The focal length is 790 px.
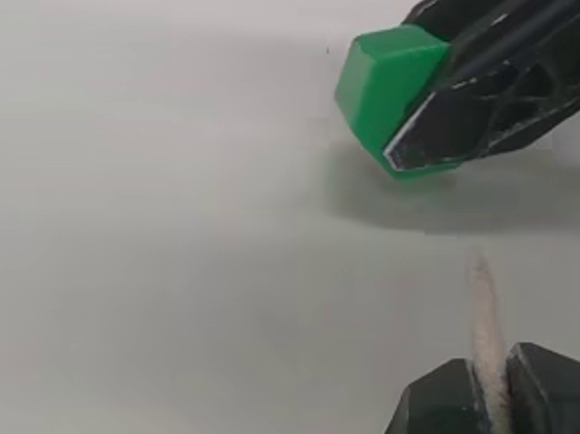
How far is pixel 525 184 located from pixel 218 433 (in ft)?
0.349

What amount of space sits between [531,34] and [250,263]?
0.251 ft

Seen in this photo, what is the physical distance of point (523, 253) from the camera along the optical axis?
174 millimetres

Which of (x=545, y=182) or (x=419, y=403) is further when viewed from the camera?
(x=545, y=182)

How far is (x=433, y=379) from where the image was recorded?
0.084 metres

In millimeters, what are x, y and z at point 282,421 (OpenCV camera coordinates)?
(-1, 35, 137)

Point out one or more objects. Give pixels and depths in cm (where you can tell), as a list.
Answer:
- lace [481, 321]
- green cube [387, 80]: 17.7 cm

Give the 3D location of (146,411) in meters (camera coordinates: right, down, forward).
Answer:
(-0.025, 0.034, 0.139)

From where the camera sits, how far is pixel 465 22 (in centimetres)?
19.6

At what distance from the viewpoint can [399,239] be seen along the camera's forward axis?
0.178m

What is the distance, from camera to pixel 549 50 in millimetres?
166

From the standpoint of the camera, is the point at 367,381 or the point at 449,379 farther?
the point at 367,381

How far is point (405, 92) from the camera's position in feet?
0.585

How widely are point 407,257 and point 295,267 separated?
0.081 feet

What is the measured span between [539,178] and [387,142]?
47mm

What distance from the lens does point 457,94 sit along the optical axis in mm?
171

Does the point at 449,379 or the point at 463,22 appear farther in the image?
the point at 463,22

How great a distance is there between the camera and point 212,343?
0.502 ft
